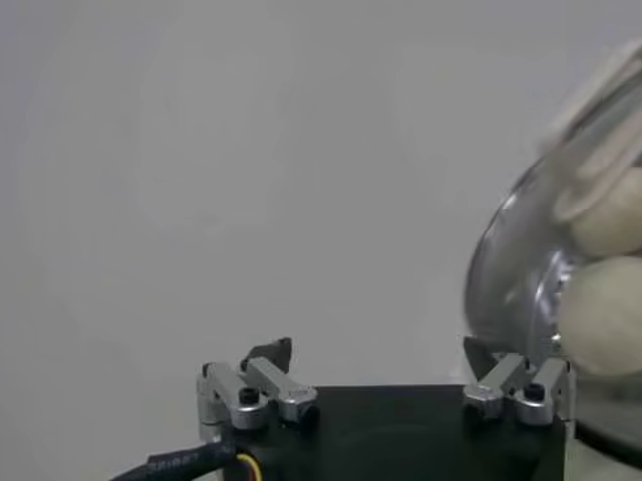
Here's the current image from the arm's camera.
> Compute the depth of the spot at column 149, row 335 in camera coordinates. Tell me briefly.
59.8 cm from the camera.
> Is the spot at column 50, row 425 nearer than 42 cm to the camera or not?
Nope.
> Judge whether the spot at column 318, row 113 lies more than 26 cm away from the camera.
Yep.
> The spot at column 208, row 293 — depth? Tell me briefly.
About 58.4 cm.
> Q: distance between the spot at column 208, row 293 and the spot at column 50, row 425? Answer in a sentence.
I get 30.6 cm.
